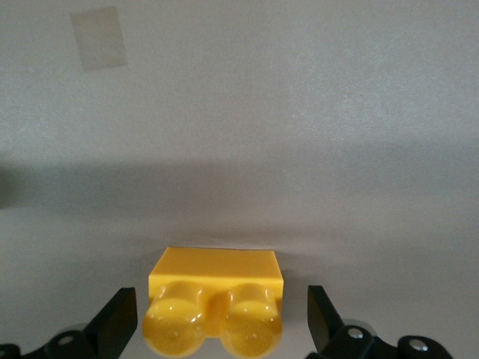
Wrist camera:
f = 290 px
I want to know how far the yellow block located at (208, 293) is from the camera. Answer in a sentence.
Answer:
By my estimate, the yellow block located at (208, 293) is 13.4 centimeters from the camera.
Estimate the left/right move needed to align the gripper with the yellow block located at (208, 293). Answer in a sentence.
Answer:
The TCP must translate sideways to align with the yellow block located at (208, 293), by 0.5 centimeters left.
